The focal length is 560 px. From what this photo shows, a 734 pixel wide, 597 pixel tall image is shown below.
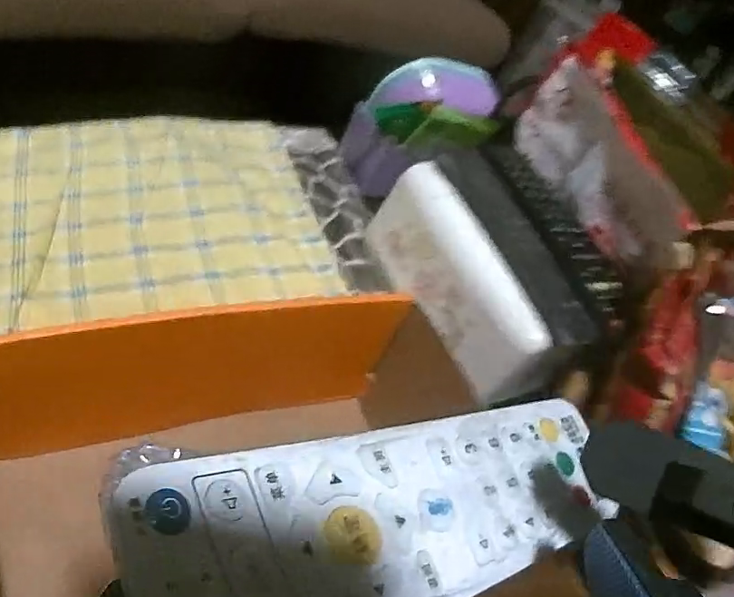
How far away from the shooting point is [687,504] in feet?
0.33

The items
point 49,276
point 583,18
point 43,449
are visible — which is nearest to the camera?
point 43,449

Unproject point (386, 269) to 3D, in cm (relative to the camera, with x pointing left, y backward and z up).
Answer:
(-1.4, -41.9, 2.1)

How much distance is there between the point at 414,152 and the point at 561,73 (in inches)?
5.60

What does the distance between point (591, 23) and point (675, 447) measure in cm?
51.4

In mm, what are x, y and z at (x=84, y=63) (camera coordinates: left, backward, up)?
(457, -769, 391)

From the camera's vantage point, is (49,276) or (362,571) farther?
(49,276)

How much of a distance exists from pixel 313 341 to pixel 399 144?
0.804 feet

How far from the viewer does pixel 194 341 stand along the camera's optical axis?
0.24 meters

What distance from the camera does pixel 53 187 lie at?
36.4cm

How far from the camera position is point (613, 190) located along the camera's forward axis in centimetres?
37.5

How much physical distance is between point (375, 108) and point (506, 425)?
0.40 m

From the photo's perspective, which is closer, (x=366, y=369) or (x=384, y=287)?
(x=366, y=369)

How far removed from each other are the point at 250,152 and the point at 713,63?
2710 millimetres

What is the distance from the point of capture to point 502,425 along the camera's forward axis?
14.0 cm

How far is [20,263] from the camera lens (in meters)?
0.32

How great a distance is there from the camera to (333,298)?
27.2 cm

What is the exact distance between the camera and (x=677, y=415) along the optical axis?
32.9 centimetres

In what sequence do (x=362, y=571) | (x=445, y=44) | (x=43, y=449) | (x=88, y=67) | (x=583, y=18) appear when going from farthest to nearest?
(x=445, y=44) > (x=88, y=67) > (x=583, y=18) > (x=43, y=449) > (x=362, y=571)

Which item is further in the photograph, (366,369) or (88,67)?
(88,67)

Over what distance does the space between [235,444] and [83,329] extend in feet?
0.40

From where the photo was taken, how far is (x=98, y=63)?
782mm

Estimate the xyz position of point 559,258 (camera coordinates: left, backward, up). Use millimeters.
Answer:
(-129, -362, 29)
